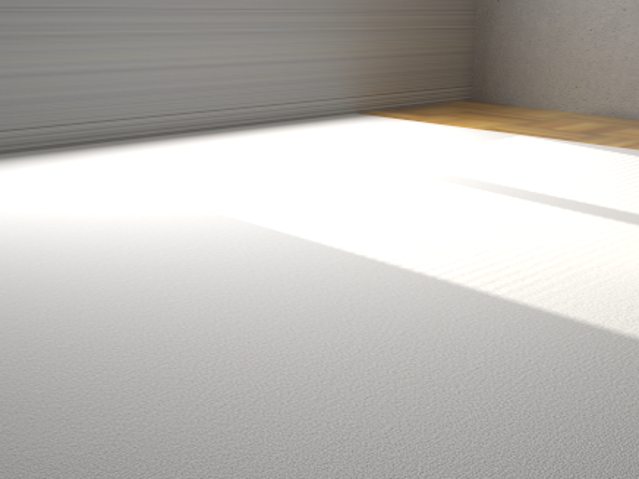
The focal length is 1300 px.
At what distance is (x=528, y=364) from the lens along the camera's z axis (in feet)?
9.36

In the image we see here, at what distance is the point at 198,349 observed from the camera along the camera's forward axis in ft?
9.39

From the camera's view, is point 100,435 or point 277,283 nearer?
point 100,435

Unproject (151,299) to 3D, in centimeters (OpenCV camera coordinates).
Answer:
(-41, 14, 324)

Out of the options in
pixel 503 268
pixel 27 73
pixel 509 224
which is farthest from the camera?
pixel 27 73

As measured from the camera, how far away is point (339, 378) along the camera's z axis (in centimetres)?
271

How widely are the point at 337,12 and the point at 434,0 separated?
3.49ft

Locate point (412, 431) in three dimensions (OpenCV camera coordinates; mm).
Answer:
(172, 345, 2427)

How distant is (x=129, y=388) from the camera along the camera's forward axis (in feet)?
8.51

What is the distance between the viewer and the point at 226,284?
3416 millimetres

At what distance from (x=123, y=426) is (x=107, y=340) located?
0.53 meters

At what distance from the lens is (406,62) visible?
779cm

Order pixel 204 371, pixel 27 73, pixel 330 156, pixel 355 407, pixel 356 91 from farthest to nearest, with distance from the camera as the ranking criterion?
pixel 356 91 > pixel 330 156 > pixel 27 73 > pixel 204 371 > pixel 355 407

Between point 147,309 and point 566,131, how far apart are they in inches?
173

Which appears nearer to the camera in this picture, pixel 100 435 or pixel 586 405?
pixel 100 435

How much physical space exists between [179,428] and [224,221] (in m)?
1.85

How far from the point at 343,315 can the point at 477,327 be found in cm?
32

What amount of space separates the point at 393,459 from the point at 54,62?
3.60 meters

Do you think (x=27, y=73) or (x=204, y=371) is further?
(x=27, y=73)

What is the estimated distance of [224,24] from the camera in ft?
20.8

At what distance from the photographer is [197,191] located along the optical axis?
473 cm

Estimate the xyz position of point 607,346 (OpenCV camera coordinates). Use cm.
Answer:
(66, 24, 301)

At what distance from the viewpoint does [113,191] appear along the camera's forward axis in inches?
183
